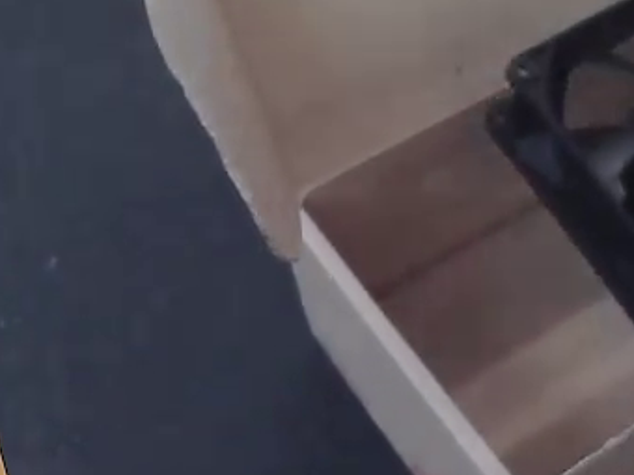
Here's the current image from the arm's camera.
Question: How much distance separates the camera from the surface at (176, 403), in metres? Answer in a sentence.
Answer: Looking through the camera, the surface at (176, 403) is about 0.399 m away.

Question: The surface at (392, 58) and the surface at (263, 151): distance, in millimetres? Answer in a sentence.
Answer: Measured in 3D, the distance from the surface at (392, 58) to the surface at (263, 151) is 61 mm.

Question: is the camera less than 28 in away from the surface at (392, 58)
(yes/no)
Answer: Yes

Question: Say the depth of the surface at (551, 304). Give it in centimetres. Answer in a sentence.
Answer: Seen from the camera, the surface at (551, 304) lies at a depth of 40.5 cm.

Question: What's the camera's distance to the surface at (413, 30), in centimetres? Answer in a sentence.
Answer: The surface at (413, 30) has a depth from the camera of 34.0 cm.

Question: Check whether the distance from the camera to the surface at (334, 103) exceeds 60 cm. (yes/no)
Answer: No

